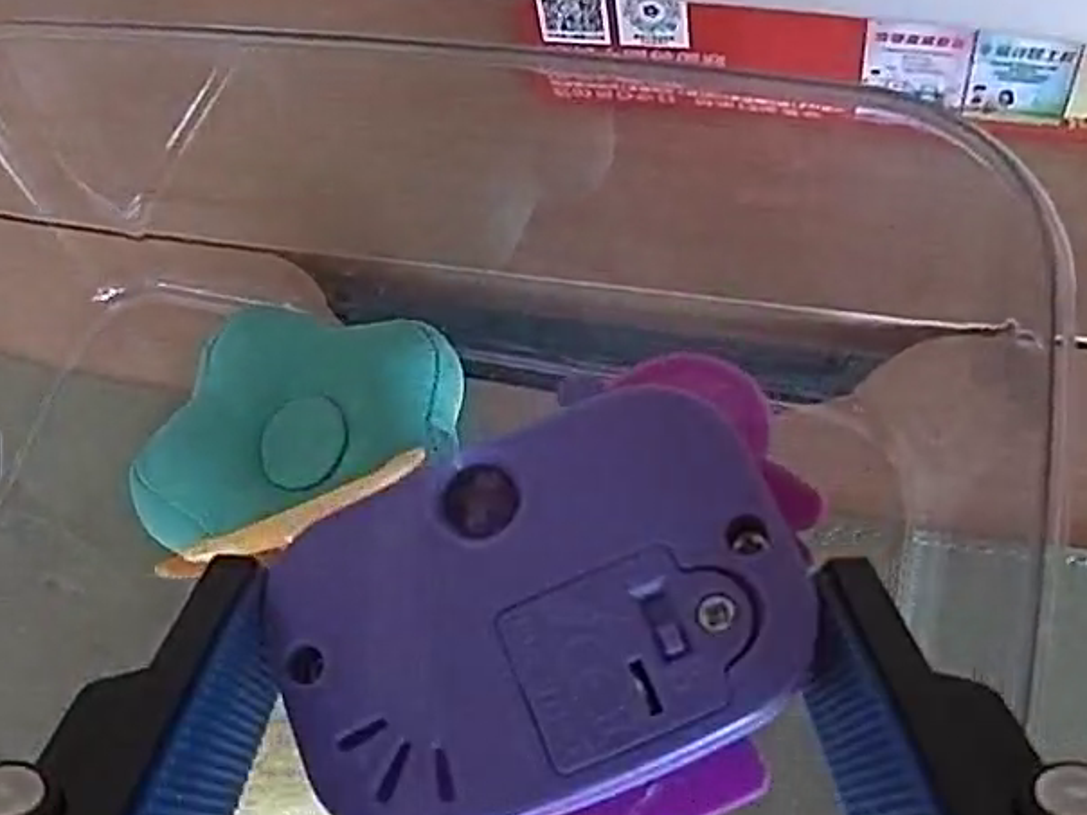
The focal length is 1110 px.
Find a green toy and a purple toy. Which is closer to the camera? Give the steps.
Green toy: pixel (297, 414), depth ≈ 22.9 cm
Purple toy: pixel (567, 609), depth ≈ 10.5 cm
Compare the depths: 10.5 < 22.9
Closer to the camera: purple toy
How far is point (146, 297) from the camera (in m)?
0.290
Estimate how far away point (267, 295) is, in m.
0.285
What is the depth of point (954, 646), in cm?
20.7
